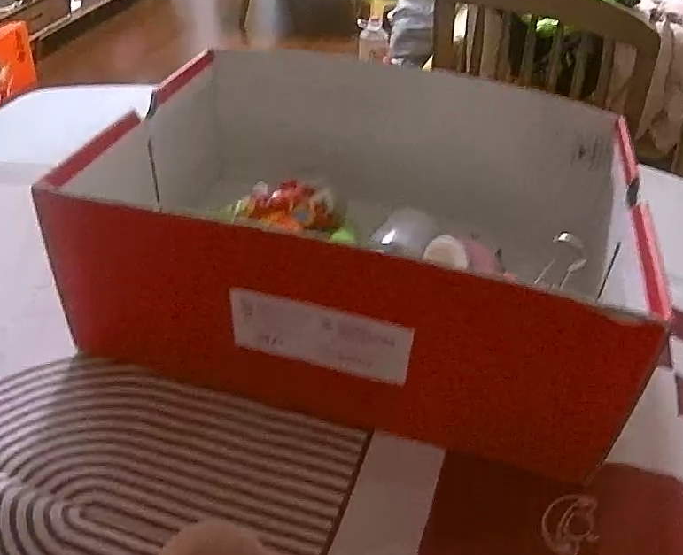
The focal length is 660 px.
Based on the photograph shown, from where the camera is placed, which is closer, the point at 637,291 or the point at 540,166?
the point at 637,291

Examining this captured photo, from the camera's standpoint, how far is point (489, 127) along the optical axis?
431mm

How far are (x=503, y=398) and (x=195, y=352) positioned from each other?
150 mm

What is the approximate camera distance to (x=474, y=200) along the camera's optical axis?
0.462 metres

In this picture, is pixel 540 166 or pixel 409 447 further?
pixel 540 166

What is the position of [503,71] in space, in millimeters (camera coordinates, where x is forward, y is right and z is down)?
(1806, 474, -603)

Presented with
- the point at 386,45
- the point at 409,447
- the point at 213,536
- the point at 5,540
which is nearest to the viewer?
the point at 213,536

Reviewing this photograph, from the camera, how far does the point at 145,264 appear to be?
0.290 meters

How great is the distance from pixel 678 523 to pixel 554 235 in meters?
0.226

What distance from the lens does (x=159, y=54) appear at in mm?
3050

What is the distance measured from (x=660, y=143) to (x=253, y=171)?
1.747m

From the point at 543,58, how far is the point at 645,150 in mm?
447

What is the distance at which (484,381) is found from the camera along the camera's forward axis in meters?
0.278

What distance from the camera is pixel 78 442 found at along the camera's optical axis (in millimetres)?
301

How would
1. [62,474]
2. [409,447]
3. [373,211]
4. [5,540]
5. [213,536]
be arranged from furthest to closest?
1. [373,211]
2. [409,447]
3. [62,474]
4. [5,540]
5. [213,536]

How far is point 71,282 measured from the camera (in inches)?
12.41

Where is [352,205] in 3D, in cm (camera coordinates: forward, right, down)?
(48.1, 0.8, -5.2)

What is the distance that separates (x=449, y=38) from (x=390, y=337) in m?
1.174

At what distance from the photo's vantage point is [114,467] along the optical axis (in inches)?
11.44

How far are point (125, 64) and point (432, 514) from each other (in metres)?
3.080

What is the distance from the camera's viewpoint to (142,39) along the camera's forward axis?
3.262 metres

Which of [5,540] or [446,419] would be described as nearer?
[5,540]

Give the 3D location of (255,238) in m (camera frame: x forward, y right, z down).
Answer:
(0.262, -0.034, -0.016)
